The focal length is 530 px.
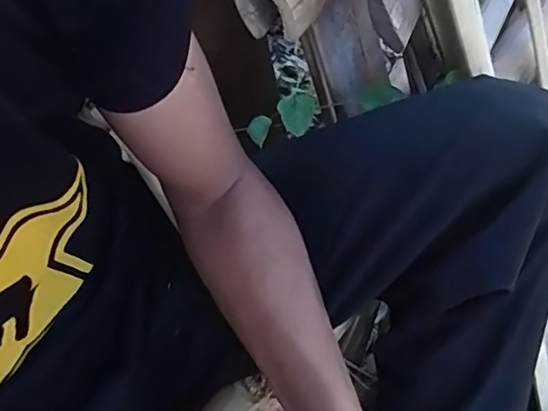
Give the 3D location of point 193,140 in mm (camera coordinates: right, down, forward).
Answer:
(-46, -38, 316)

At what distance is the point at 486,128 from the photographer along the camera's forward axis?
332 millimetres

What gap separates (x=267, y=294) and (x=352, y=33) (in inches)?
10.05

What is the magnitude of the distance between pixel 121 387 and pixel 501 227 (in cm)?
27.9

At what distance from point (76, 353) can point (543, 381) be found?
52.3cm

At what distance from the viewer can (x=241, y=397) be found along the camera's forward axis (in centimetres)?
41.9

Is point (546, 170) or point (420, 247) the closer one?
point (546, 170)

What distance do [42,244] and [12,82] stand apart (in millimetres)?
108

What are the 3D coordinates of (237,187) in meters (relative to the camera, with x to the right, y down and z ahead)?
(-0.023, -0.012, 0.349)

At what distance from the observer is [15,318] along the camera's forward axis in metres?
0.30

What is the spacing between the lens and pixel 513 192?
318 mm

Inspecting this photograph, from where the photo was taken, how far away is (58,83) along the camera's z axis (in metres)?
0.25

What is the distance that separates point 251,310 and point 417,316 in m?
0.12

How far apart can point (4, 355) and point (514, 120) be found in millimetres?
328

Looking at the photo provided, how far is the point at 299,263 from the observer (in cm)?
35.0

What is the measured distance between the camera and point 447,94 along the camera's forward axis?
0.37 meters

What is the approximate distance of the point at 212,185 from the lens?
34.5 cm

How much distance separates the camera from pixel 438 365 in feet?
1.28

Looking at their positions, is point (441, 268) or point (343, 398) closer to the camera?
point (343, 398)

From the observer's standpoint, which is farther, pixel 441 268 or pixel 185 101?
pixel 441 268

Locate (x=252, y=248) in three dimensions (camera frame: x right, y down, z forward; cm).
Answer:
(-1.3, 2.8, 34.6)
